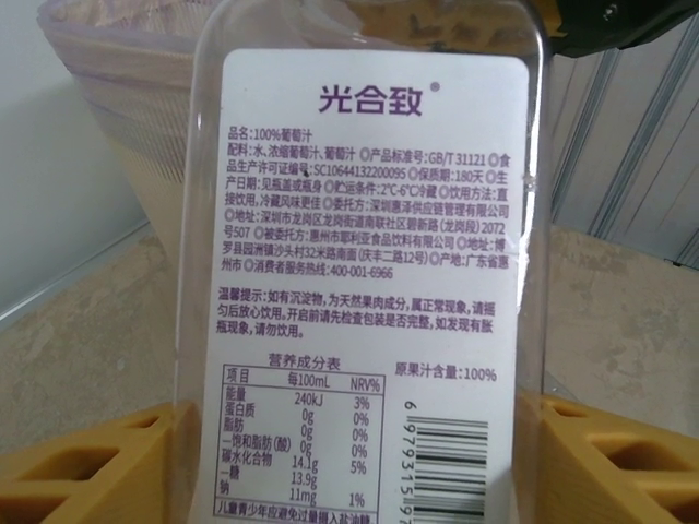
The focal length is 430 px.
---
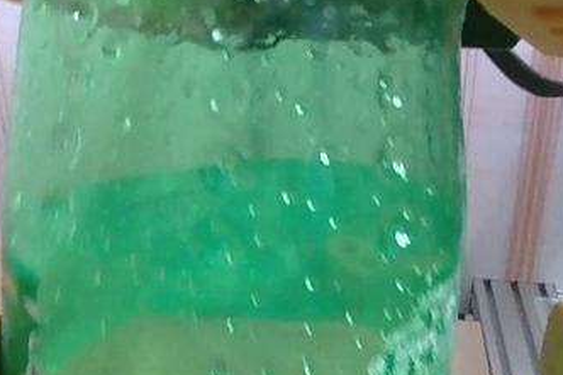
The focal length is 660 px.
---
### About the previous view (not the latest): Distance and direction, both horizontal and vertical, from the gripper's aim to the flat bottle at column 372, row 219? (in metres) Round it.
0.00m to the right, 0.04m up

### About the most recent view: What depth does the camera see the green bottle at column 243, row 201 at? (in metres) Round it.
0.07m

